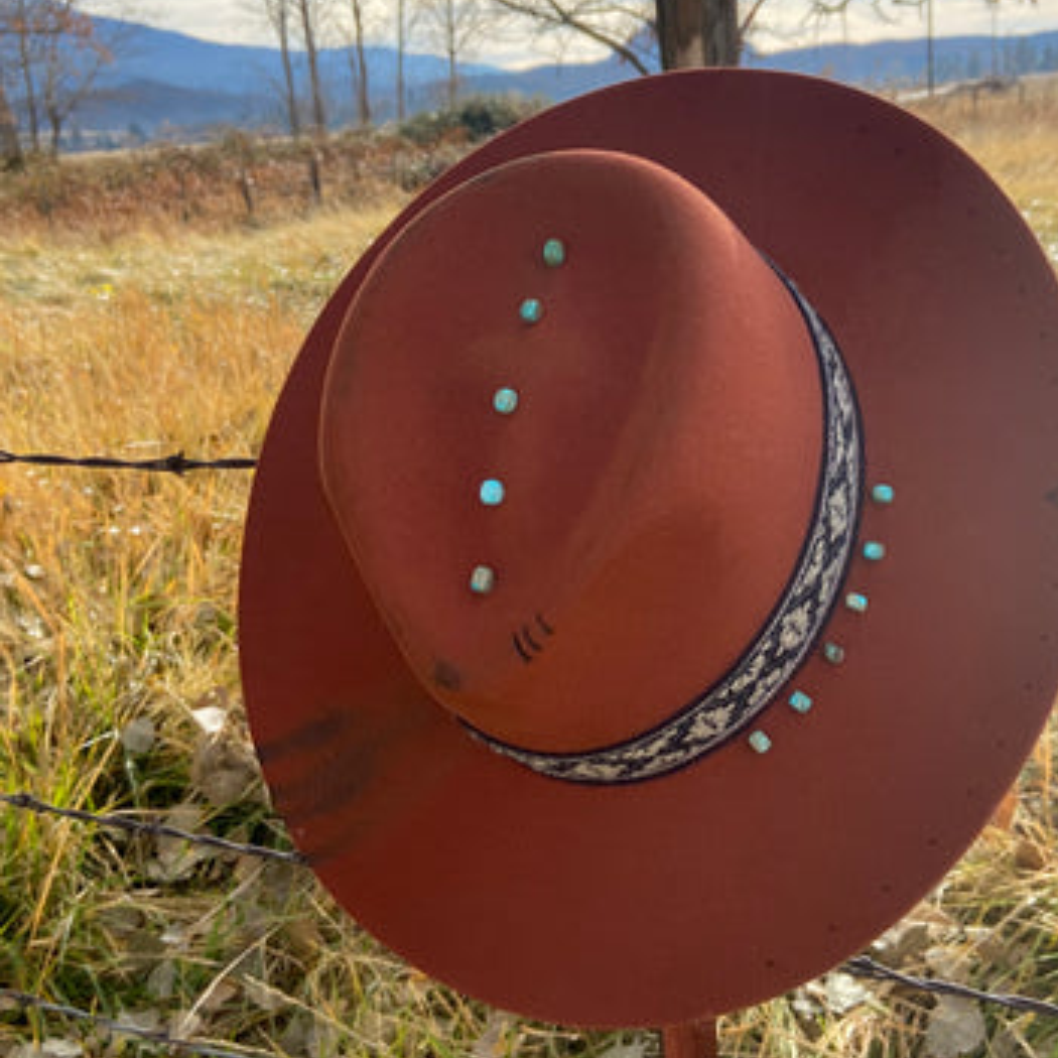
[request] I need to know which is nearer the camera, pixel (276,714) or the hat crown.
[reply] The hat crown is in front.
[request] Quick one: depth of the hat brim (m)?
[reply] Depth: 0.742 metres.
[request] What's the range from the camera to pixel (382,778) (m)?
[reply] About 0.807 metres from the camera.
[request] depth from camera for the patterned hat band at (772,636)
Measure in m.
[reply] It's roughly 0.722 metres from the lens.
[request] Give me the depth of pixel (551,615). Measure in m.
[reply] Roughly 0.685 metres from the viewpoint.
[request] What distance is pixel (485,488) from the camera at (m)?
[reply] 0.699 metres from the camera.
